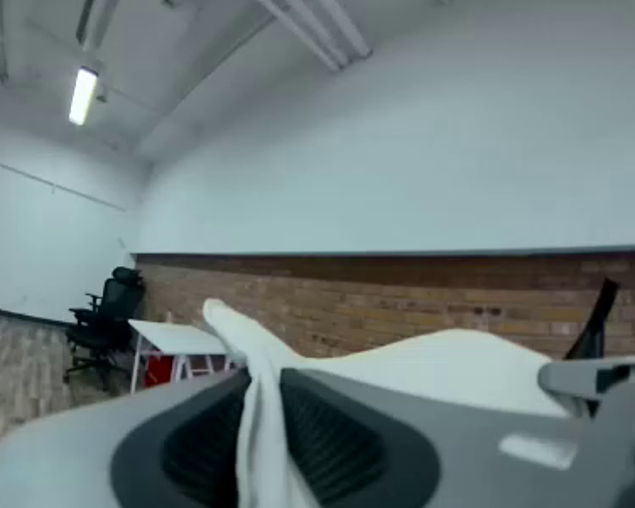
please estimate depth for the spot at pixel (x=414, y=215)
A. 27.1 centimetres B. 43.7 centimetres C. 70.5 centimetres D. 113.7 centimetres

D

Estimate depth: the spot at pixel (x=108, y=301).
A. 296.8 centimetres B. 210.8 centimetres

B

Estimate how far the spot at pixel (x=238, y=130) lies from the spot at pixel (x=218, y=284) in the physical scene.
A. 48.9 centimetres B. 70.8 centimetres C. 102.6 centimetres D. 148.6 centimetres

D

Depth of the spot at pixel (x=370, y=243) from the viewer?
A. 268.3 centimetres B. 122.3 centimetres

B

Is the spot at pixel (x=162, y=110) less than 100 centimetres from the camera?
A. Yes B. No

B

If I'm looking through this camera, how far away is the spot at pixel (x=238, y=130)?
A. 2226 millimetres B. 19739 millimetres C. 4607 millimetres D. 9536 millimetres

A

